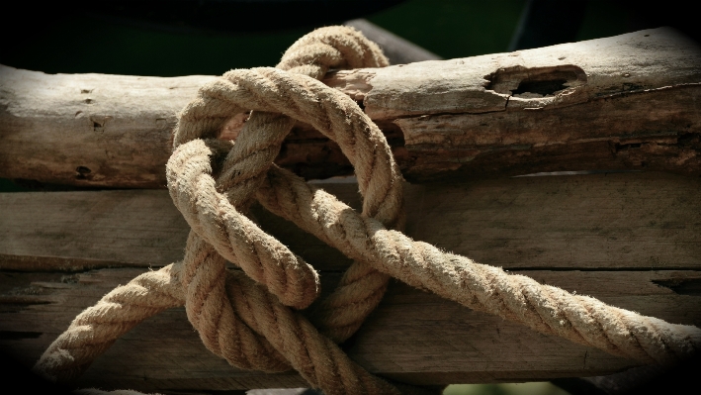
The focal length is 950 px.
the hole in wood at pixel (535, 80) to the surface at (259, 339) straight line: 22.4 centimeters
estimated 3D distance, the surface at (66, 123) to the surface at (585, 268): 33.6 centimeters
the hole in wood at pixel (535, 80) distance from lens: 56.7 centimeters
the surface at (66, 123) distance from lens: 61.1 centimeters
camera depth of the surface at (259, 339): 56.2 centimeters
